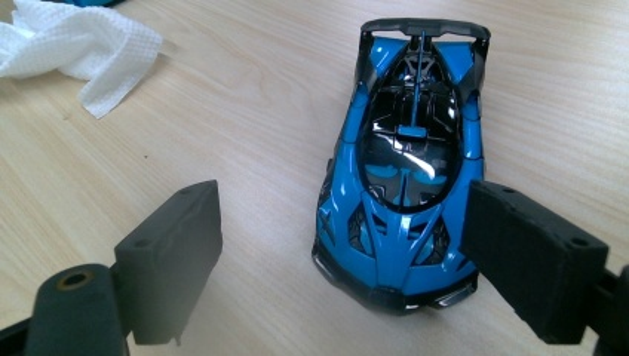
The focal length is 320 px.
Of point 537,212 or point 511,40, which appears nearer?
point 537,212

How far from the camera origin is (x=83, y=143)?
0.197 meters

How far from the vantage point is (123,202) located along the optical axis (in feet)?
0.555

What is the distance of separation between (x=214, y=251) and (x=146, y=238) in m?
0.026

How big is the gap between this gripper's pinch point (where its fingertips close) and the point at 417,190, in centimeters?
3.8

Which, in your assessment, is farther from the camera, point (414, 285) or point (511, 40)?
point (511, 40)

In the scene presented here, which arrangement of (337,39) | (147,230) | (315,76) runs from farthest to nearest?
(337,39) > (315,76) > (147,230)

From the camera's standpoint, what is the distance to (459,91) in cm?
15.3

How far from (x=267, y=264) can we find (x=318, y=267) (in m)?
0.023

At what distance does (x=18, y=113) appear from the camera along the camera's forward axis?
0.721ft

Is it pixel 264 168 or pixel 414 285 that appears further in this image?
pixel 264 168

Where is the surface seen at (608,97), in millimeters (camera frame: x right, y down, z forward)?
(164, -45, 179)

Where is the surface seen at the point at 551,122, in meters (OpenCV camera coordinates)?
(0.128, -0.030, 0.173)

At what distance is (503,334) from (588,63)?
0.177 metres

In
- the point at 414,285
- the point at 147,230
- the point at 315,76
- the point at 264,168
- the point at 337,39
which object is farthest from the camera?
the point at 337,39

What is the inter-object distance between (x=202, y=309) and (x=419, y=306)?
8.8cm

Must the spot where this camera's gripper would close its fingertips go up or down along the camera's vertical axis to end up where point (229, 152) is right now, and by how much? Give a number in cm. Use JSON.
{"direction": "up", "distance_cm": 2.1}

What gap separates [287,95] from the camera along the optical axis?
0.204 m

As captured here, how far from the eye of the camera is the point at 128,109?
0.693 ft

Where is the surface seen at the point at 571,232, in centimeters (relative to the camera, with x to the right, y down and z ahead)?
(5.3, 1.1, 6.6)

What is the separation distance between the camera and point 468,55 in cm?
16.7

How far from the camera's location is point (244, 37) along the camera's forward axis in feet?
0.803

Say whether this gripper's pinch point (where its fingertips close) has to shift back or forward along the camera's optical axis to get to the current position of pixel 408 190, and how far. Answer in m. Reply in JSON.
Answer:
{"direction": "forward", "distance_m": 0.018}

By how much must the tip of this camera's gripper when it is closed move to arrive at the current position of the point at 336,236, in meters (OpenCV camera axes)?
(0.000, 0.017, 0.014)

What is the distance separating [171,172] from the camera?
0.582 ft

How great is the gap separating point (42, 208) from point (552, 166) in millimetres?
265

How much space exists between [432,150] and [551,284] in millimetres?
79
